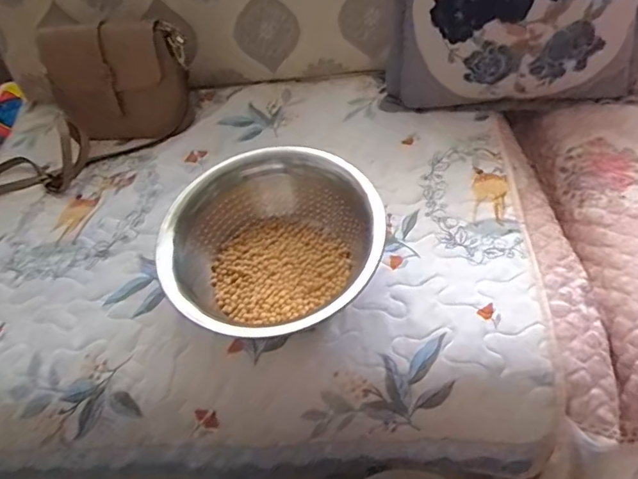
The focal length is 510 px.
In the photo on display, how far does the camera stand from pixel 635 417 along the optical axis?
58.5 cm

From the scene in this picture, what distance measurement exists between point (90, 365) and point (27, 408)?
90mm

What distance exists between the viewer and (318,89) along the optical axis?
0.904 meters

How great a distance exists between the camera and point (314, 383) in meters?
0.578

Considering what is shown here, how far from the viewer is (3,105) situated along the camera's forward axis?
1.299 meters

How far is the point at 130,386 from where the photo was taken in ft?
1.990

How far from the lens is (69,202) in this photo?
78.7cm

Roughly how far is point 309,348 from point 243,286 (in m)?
0.115

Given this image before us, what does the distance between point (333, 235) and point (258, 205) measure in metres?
0.109

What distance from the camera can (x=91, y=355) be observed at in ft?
2.038

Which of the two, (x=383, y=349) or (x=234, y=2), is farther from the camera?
(x=234, y=2)

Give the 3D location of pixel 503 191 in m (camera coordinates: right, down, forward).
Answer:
(0.252, -0.065, 0.696)

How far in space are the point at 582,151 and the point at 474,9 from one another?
0.856 ft

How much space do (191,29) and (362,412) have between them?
0.718 metres

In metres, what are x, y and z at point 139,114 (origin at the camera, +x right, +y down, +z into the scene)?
(-0.300, -0.209, 0.853)

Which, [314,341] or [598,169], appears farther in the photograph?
[598,169]

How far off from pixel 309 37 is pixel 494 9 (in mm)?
308

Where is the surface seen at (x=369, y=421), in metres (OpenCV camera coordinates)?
(0.058, 0.209, 0.586)

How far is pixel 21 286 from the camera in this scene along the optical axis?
0.692 metres

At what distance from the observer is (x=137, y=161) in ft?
2.719

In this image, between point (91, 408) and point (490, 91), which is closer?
point (91, 408)

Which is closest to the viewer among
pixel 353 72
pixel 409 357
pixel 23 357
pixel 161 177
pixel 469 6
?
pixel 409 357

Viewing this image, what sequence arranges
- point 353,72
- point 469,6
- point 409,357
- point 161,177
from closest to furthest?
point 409,357
point 469,6
point 161,177
point 353,72
